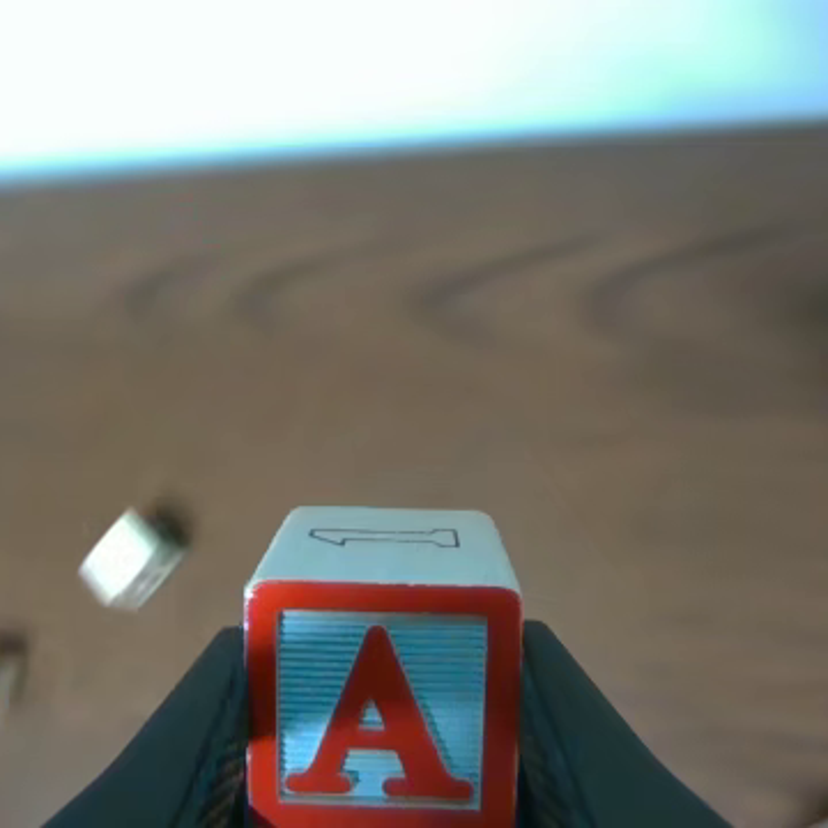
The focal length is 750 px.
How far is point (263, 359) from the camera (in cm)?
43.7
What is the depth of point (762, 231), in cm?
36.7
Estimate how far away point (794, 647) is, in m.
0.308
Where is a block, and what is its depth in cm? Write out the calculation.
Pixel: (385, 617)
Edge pixels: (247, 668), (520, 668)
Size in the image = 520 - 247 = 273 px
True size ≈ 2.9 cm
Depth = focal length · true size / size in the image = 750 · 2.9 / 273 = 8.0 cm
